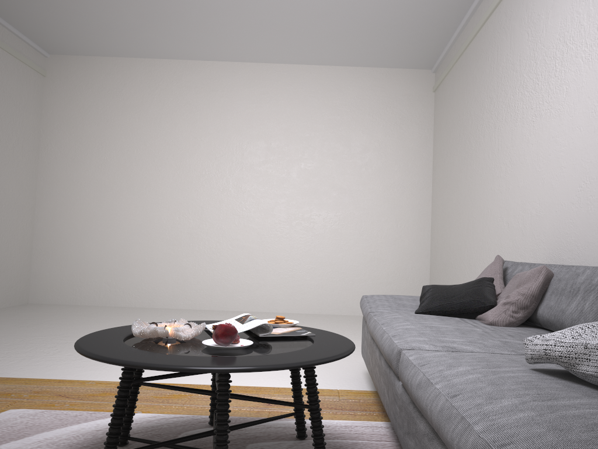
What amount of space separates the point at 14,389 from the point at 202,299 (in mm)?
3924

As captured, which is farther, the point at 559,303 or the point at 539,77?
the point at 539,77

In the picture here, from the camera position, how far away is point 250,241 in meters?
6.61

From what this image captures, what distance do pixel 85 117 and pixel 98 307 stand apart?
2.45 m

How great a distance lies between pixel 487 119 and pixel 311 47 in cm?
255

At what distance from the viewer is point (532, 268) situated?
9.04 ft

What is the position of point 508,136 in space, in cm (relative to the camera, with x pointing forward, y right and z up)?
(402, 147, 69)

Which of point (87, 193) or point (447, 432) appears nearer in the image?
point (447, 432)

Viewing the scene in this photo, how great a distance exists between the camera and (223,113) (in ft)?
22.0

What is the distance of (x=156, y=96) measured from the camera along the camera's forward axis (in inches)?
264

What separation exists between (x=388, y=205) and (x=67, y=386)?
4.63 meters

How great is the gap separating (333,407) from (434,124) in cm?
487

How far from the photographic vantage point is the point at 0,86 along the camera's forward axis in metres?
5.81

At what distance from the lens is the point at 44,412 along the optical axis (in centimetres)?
227

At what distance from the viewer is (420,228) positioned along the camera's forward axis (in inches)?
261

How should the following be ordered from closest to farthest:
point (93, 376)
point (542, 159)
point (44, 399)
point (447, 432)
point (447, 432) < point (44, 399) < point (93, 376) < point (542, 159)

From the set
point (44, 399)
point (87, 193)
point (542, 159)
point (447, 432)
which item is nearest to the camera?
point (447, 432)

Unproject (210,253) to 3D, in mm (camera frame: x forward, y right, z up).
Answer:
(6599, -1392, -361)

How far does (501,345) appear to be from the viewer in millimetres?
1953

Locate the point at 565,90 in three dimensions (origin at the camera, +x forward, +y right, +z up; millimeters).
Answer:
(3124, 1481, 809)

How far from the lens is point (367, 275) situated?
6.60 m

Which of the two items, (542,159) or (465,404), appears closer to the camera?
(465,404)

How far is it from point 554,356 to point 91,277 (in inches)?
249
